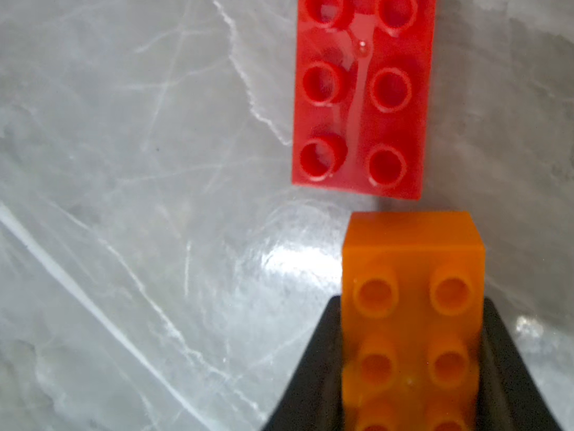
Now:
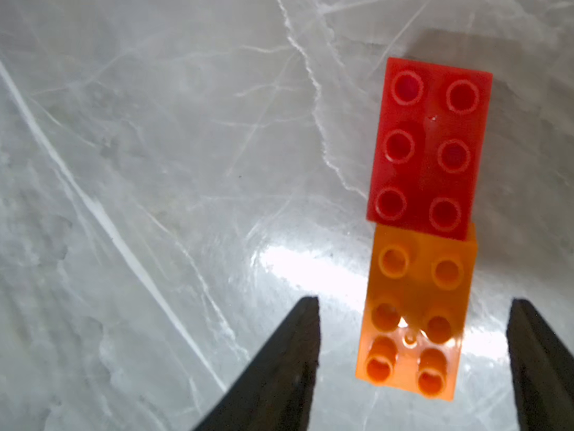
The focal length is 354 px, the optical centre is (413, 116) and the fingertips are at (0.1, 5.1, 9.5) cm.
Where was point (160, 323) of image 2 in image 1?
[97, 335]
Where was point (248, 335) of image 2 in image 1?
[198, 335]
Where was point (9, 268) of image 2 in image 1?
out of view
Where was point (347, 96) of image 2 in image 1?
[268, 29]
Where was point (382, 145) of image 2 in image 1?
[300, 85]
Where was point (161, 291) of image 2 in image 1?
[92, 298]
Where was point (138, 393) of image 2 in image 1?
[87, 418]
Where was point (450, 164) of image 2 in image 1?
[386, 100]
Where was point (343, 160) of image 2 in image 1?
[275, 110]
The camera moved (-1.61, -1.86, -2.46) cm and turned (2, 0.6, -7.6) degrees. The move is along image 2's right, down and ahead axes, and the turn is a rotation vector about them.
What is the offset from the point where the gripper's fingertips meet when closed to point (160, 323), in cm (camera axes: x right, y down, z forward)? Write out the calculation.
Match in image 1: (97, 335)
Lens distortion: small
Corrected for the turn = (97, 335) rotated by (-2, -0.6, 7.6) degrees = (56, 309)
Disparity in x = 56 - 160 = -104 px
Pixels from centre = 56 - 413 = -357 px
Depth = (focal length · move right - pixels from centre · move ahead) / disparity = (354 · (-1.61) - (-357) · (-2.46)) / (-104) = (-569.94 - 878.22) / (-104) = -1448.16 / (-104) = 13.9 cm
Right of the camera ≈ -10.0 cm
Down from the camera ≈ 7.6 cm
From the fingertips = (right, down, depth) - fingertips = (-10.0, 7.6, 13.9) - (0.1, 5.1, 9.5) = (-10.1, 2.5, 4.4) cm
Between the fingers? no
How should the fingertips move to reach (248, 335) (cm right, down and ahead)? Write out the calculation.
Match in image 1: (198, 335)
Lens distortion: small
Corrected for the turn = (198, 335) rotated by (-2, -0.6, 7.6) degrees = (159, 322)
Disparity in x = 159 - 248 = -89 px
Pixels from centre = 159 - 413 = -254 px
Depth = (focal length · move right - pixels from centre · move ahead) / disparity = (354 · (-1.61) - (-254) · (-2.46)) / (-89) = (-569.94 - 624.84) / (-89) = -1194.78 / (-89) = 13.4 cm
Right of the camera ≈ -6.3 cm
Down from the camera ≈ 7.7 cm
From the fingertips = (right, down, depth) - fingertips = (-6.3, 7.7, 13.4) - (0.1, 5.1, 9.5) = (-6.4, 2.6, 3.9) cm
Between the fingers? no
